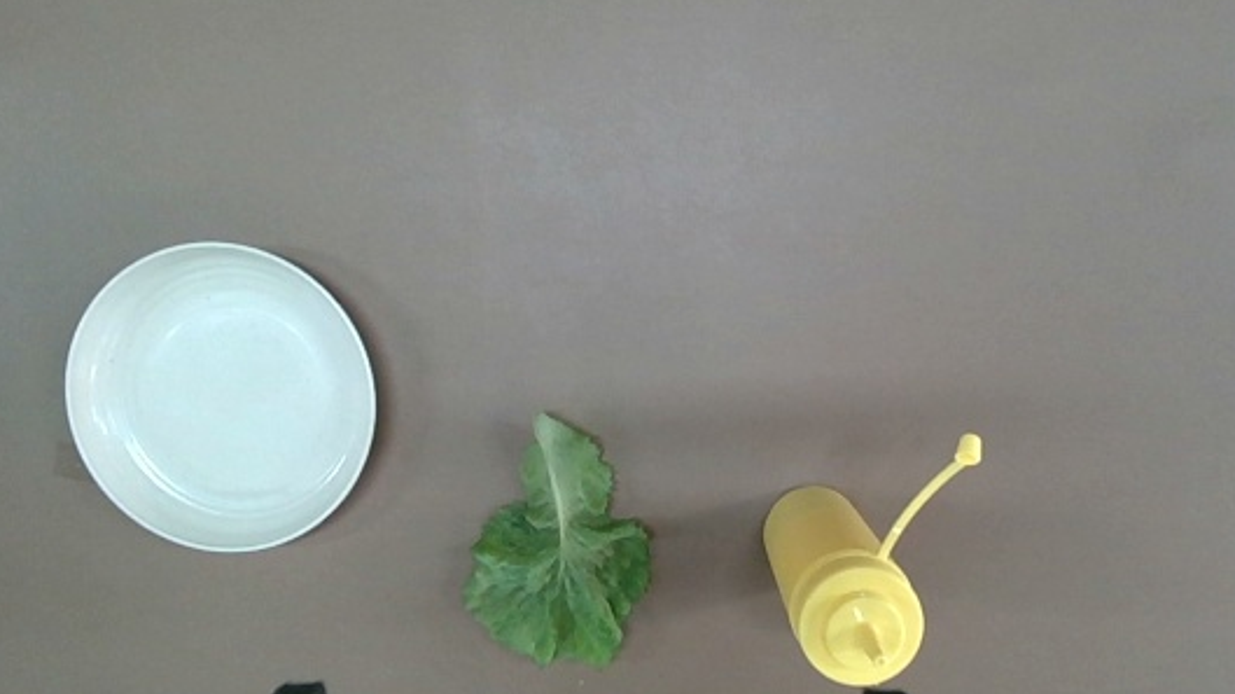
Prompt: With the photo rotated by two full turns, is the yellow squeeze bottle at column 841, row 608 to the right or left of the lettuce leaf?
Response: right

Prompt: If the photo were cut along a vertical line running between the yellow squeeze bottle at column 841, row 608 and the lettuce leaf, which piece would hold the lettuce leaf, the right or left one?
Response: left

